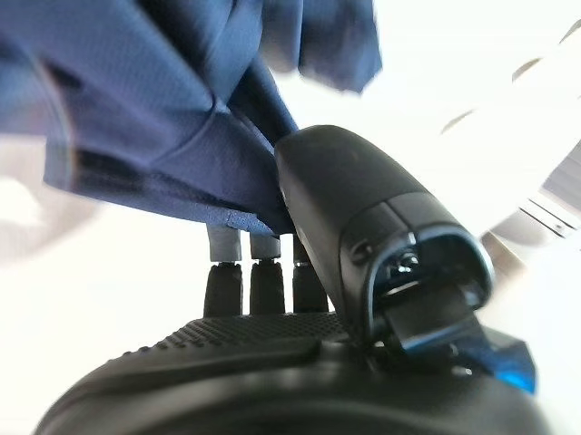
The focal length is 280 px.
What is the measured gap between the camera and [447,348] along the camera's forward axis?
0.048 metres

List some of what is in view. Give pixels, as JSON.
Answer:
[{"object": "navy cloth", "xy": [182, 110]}]
